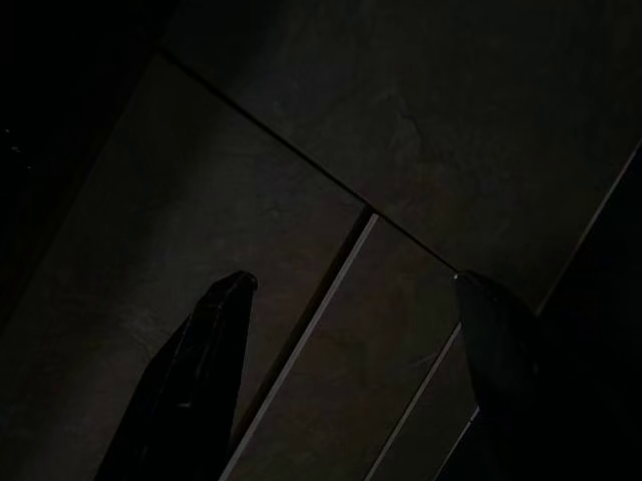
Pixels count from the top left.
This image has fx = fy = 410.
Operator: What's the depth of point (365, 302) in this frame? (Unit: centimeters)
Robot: Approximately 37.6 centimeters.
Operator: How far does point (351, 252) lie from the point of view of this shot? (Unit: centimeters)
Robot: Approximately 34.5 centimeters.
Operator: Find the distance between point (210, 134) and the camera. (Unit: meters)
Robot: Approximately 0.250 meters.
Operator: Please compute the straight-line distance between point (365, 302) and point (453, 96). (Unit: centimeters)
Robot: Approximately 19.1 centimeters.
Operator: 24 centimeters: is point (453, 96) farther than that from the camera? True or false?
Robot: True.
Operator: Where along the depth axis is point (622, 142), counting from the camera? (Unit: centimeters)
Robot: Approximately 58.4 centimeters.
